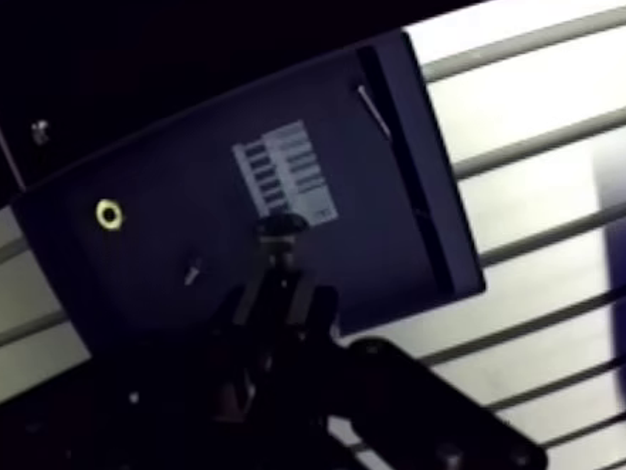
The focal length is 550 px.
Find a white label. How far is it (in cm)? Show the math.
Position in the image: (277, 164)
Endpoints: (250, 195), (320, 168)
Apparent size = √((320 − 250)² + (195 − 168)²) = 75 px
Actual size ≈ 3.6 cm
Depth = focal length × actual size / apparent size = 550 × 3.6 / 75 = 26.4 cm
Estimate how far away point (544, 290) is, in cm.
28.8
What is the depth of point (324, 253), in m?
0.268
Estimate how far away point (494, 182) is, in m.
0.263
